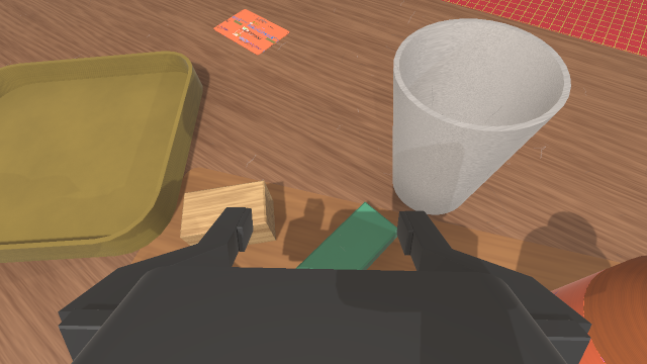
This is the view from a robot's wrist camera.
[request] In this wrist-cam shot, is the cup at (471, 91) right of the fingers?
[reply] Yes
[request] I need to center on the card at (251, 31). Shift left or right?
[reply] Left
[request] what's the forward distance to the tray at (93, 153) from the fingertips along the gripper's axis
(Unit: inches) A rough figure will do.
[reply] ~6 in
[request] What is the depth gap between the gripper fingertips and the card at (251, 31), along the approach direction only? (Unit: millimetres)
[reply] ~304 mm
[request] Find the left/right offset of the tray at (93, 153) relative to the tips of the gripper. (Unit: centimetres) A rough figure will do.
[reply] Left by 22 cm
